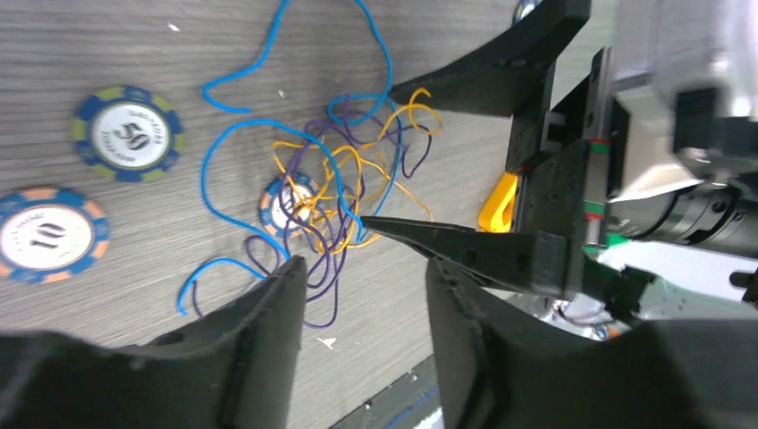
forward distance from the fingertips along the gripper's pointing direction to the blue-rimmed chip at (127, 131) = 1.8in
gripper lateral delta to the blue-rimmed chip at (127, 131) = Left by 4.0in
